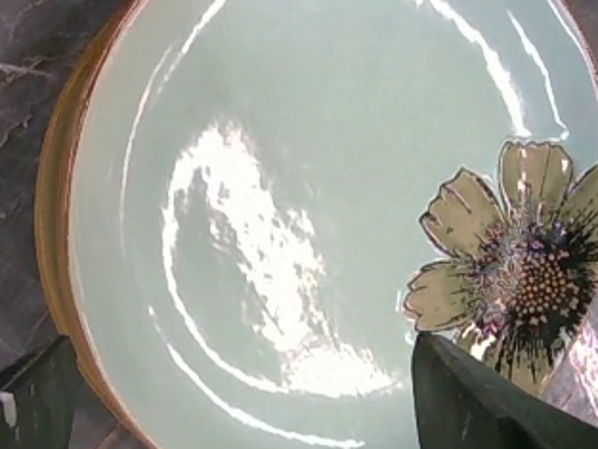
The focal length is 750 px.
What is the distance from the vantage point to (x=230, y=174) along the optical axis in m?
0.24

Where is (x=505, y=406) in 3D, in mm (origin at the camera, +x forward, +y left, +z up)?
(105, -29, -25)

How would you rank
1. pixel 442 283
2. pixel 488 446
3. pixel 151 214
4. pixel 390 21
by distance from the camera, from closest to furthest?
pixel 488 446 → pixel 151 214 → pixel 390 21 → pixel 442 283

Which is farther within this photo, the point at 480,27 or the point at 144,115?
the point at 480,27

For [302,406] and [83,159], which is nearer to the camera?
[83,159]

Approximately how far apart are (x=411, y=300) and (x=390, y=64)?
0.08 metres

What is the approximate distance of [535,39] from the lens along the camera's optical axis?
0.26 m

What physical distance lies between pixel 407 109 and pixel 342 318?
0.07 meters

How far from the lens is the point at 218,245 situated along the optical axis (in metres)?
0.24

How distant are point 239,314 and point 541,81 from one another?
13.4 centimetres

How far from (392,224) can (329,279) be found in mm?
30

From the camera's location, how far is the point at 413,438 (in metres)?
0.27

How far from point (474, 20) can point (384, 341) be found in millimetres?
113

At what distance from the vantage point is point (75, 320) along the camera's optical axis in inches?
8.09

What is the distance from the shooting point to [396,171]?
0.26m

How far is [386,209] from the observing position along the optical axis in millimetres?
261

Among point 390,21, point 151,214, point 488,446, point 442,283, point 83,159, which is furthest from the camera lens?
point 442,283

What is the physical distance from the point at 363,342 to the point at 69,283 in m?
0.11

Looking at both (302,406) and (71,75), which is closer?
(71,75)

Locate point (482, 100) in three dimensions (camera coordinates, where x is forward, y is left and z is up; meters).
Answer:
(0.268, -0.064, 0.043)

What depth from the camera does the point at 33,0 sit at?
8.75 inches

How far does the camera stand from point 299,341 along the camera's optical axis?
0.25 m

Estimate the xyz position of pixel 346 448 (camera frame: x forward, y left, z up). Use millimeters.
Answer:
(253, -16, -76)
